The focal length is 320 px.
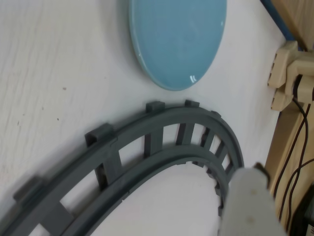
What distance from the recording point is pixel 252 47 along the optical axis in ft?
0.894

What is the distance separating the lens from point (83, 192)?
162 mm

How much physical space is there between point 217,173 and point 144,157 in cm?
9.3

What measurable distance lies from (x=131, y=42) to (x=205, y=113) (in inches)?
3.18

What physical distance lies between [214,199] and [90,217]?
15.7 centimetres

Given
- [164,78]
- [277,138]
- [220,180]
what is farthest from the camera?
[277,138]

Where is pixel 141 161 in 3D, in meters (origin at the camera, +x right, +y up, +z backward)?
(-0.015, -0.026, -0.186)

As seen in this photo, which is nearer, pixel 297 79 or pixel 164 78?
pixel 164 78

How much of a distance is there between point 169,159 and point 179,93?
0.042 metres

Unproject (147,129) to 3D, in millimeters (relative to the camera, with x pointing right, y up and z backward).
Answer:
(-11, -7, -174)

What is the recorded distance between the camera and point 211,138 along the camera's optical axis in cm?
24.1

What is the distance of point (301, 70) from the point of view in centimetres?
31.4

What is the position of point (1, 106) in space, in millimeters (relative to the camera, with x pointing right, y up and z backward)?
(-64, 4, -119)

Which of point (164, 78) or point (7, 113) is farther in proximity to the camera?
point (164, 78)

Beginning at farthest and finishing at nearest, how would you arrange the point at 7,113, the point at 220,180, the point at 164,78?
the point at 220,180 > the point at 164,78 > the point at 7,113

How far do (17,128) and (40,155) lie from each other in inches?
0.71

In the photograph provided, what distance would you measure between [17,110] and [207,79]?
13.8 centimetres

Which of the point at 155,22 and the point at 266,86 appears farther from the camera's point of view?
the point at 266,86

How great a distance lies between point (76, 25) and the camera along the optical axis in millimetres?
134

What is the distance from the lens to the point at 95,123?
0.158m

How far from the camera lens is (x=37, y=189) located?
135mm

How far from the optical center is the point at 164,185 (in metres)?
0.221

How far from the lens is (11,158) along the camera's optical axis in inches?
5.03
